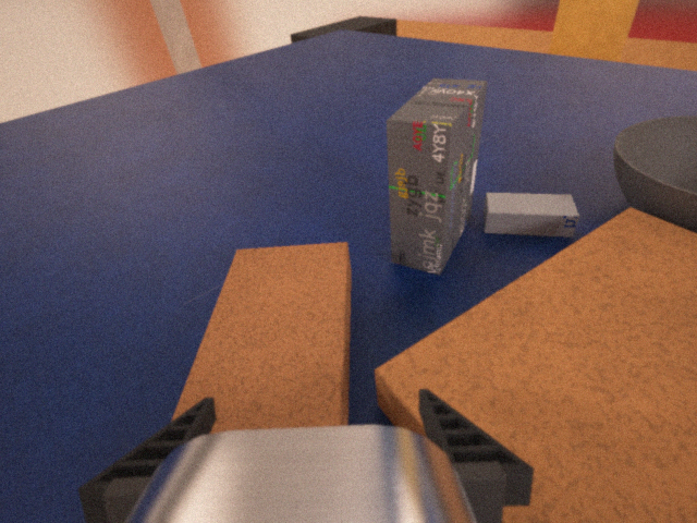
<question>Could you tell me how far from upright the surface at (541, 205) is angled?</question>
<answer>90°</answer>
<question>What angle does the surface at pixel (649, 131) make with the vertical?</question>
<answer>15°</answer>
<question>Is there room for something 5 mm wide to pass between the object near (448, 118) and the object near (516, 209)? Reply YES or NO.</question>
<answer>YES</answer>
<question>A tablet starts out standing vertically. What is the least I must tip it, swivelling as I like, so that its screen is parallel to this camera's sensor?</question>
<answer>40°</answer>
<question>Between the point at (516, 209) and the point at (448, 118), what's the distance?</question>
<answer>113 mm</answer>
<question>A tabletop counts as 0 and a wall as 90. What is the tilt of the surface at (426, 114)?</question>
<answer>0°</answer>
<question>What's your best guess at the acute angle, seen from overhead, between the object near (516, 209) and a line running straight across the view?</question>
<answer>13°</answer>
